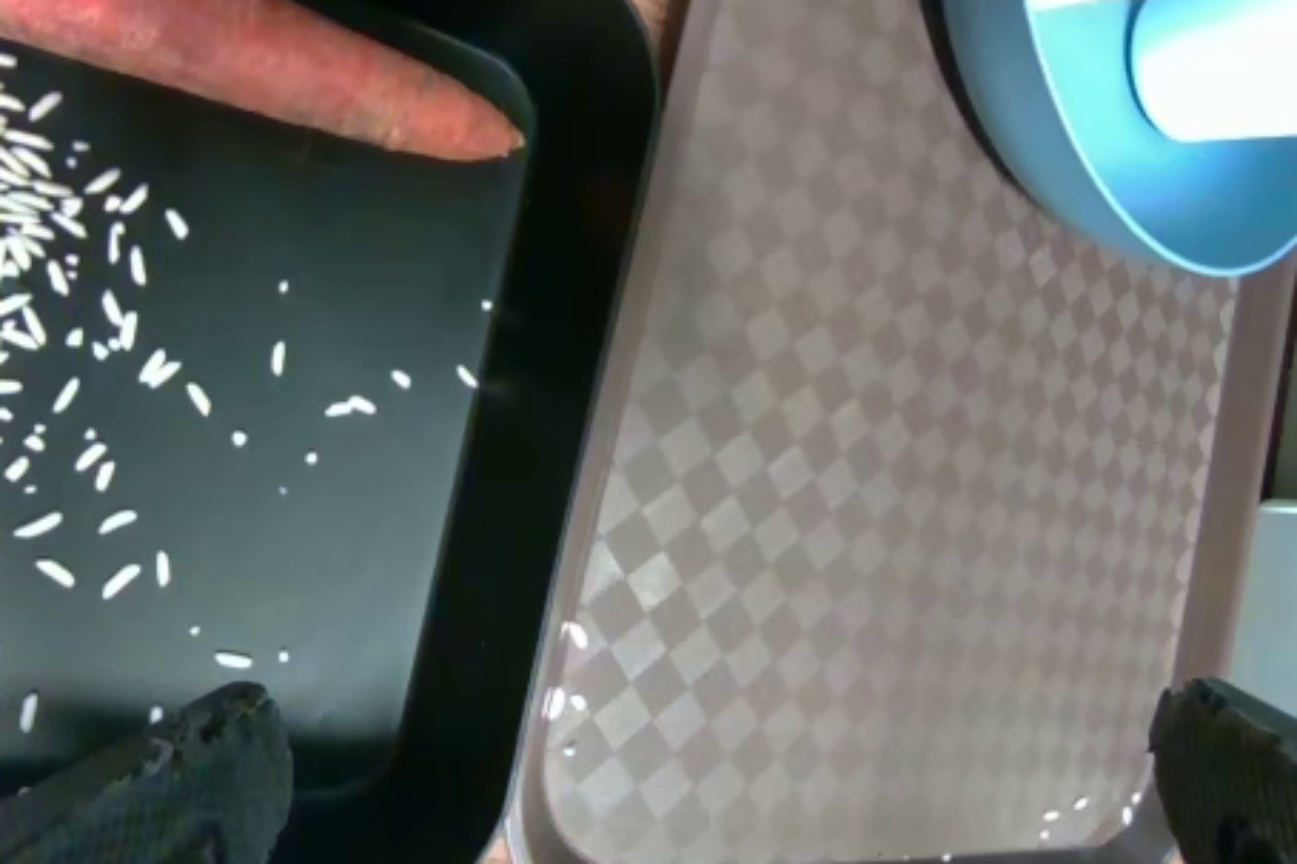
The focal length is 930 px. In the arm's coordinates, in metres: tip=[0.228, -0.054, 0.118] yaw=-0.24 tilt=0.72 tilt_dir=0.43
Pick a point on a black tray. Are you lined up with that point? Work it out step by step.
Black tray: at (320, 574)
Spot straight below the gripper: (385, 547)
Offset right in the image ≈ -0.012 m
Offset up in the image ≈ -0.005 m
Image right, in the arm's axes = (cos(yaw), sin(yaw)) = (cos(-0.24), sin(-0.24)) = (0.971, -0.238)
Image up, in the arm's axes = (-sin(yaw), cos(yaw)) = (0.238, 0.971)
Move = offset right · image right + offset up · image up = -0.012 · (0.971, -0.238) + (-0.005) · (0.238, 0.971) = (-0.013, -0.002) m
New position = tip + move = (0.228, -0.054) + (-0.013, -0.002) = (0.215, -0.056) m
Length of the move = √((-0.013)² + (-0.002)²) = 0.013 m
Lined up (within 0.02 m)? 0.013 < 0.02, so yes
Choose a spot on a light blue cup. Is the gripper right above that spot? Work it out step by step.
Light blue cup: at (1207, 203)
Spot straight below the gripper: (385, 547)
Offset right in the image ≈ 0.278 m
Offset up in the image ≈ 0.099 m
Image right, in the arm's axes = (cos(yaw), sin(yaw)) = (cos(-0.24), sin(-0.24)) = (0.971, -0.238)
Image up, in the arm's axes = (-sin(yaw), cos(yaw)) = (0.238, 0.971)
Move = offset right · image right + offset up · image up = 0.278 · (0.971, -0.238) + 0.099 · (0.238, 0.971) = (0.293, 0.030) m
New position = tip + move = (0.228, -0.054) + (0.293, 0.030) = (0.521, -0.024) m
Length of the move = √(0.293² + 0.030²) = 0.295 m
Lined up (within 0.02 m)? 0.295 ≥ 0.02, so no
